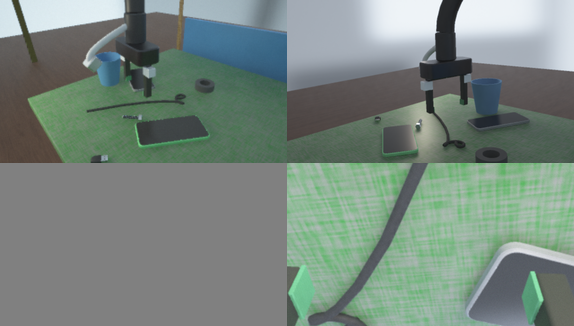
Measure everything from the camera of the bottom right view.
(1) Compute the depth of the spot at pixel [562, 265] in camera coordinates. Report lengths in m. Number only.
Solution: 0.172
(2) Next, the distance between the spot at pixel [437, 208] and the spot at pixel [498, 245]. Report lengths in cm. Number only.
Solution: 4.4
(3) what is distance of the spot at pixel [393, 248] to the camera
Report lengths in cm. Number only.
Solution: 17.8
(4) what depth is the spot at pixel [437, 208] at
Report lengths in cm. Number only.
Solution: 15.8
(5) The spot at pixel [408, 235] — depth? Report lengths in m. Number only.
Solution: 0.171
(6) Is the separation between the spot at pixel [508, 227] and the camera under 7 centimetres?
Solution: No
